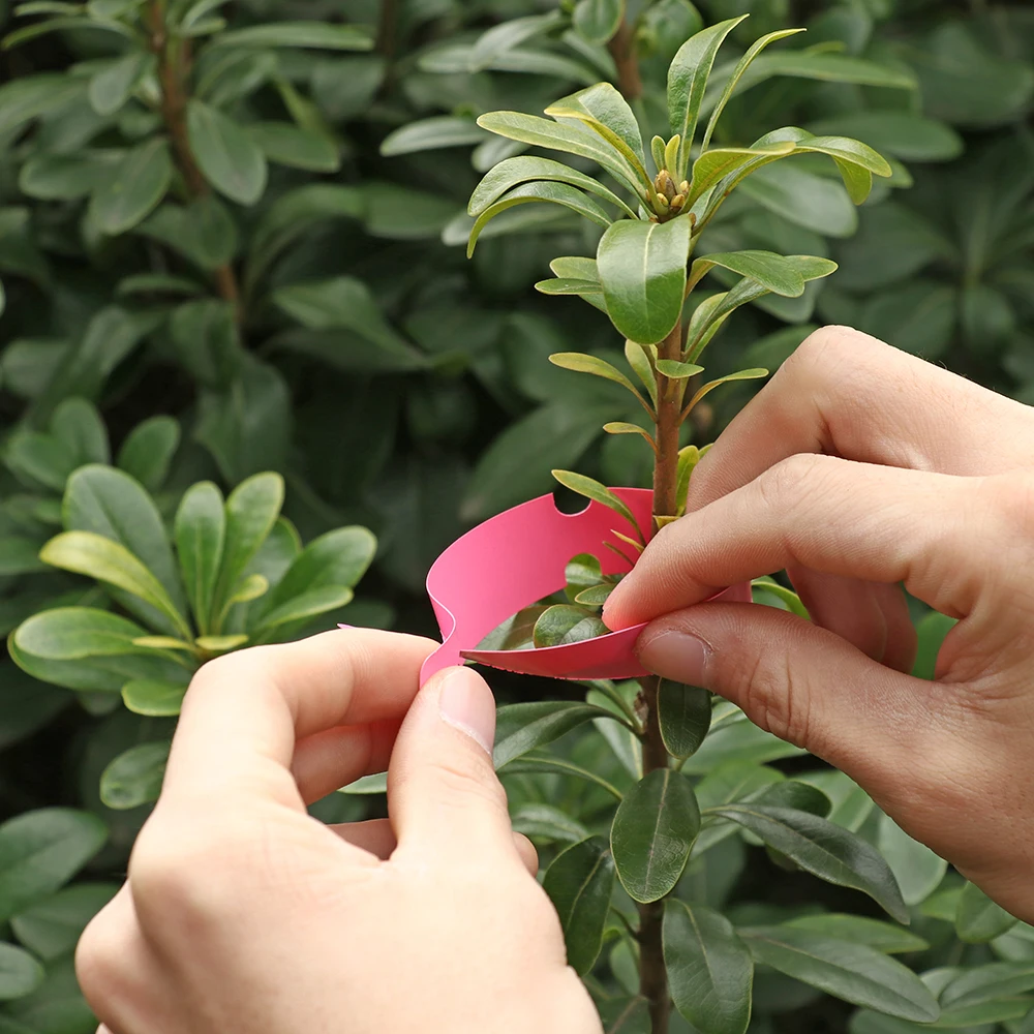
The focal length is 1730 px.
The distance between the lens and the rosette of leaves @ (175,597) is 490 millimetres.
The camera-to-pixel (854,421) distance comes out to 372 millimetres.
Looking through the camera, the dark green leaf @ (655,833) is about 381 millimetres away.
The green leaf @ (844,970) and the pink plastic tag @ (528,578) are 124 millimetres apart.
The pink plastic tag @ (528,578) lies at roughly 405 millimetres from the camera.
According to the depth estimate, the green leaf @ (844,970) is 422 millimetres from the camera.
